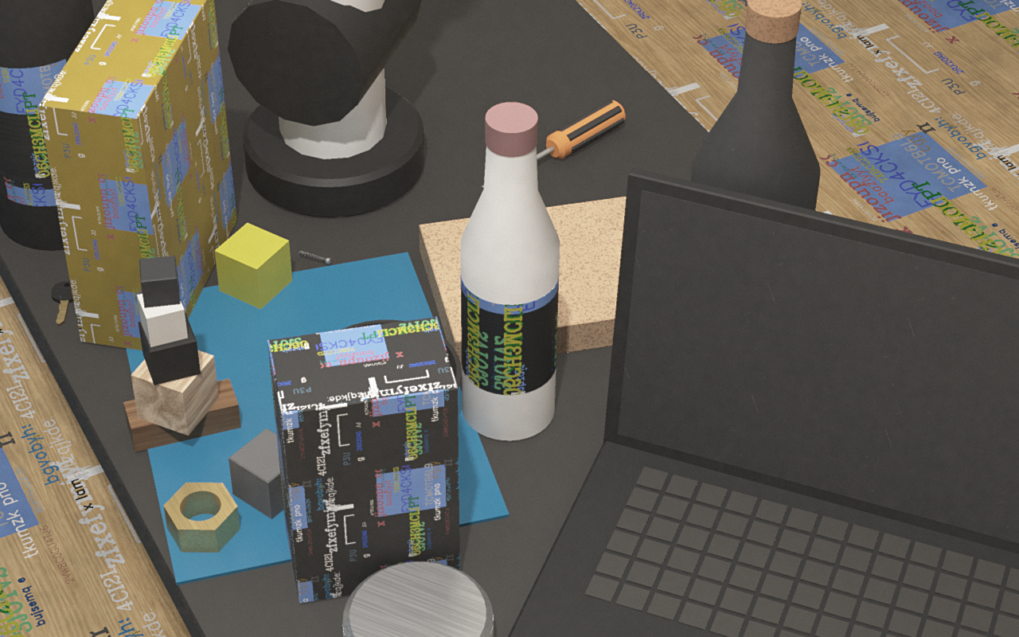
camera depth of the nut near [198, 504] (meters) ... 1.2
depth of the block near [258, 474] (meters) ... 1.2
the block near [258, 474] / the point at [867, 633] distance (meters) ... 0.4
depth order the point at [593, 561] vs the point at [470, 109] - farther ... point at [470, 109]
depth reading for the key near [63, 298] (meters) ... 1.4
